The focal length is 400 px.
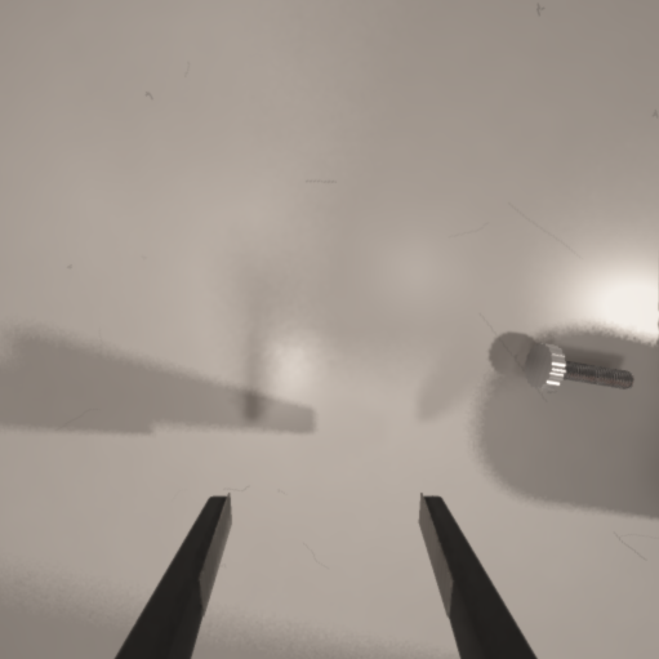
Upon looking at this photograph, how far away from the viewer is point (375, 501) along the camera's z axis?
194 millimetres

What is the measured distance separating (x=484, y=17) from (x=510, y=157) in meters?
0.05

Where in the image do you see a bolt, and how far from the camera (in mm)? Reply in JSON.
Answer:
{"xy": [553, 365], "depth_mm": 157}

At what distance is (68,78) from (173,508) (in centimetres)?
18.7

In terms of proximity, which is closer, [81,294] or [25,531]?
[81,294]

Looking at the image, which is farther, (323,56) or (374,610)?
(374,610)

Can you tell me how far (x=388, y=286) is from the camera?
0.543 feet

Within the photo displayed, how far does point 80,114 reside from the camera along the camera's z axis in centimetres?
14.6

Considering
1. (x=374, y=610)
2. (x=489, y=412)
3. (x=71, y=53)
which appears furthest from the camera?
(x=374, y=610)

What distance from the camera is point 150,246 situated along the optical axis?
0.523ft

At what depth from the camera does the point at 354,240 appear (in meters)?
0.16

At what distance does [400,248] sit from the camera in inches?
6.35

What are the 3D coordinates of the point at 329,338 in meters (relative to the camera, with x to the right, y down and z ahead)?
(0.000, 0.004, 0.171)

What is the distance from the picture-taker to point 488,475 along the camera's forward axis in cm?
19.1

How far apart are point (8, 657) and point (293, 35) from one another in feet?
1.09

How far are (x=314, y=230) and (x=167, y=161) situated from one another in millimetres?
62

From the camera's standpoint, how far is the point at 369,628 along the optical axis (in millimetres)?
215

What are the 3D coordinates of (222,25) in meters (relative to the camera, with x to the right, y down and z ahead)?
(-0.038, -0.108, 0.139)
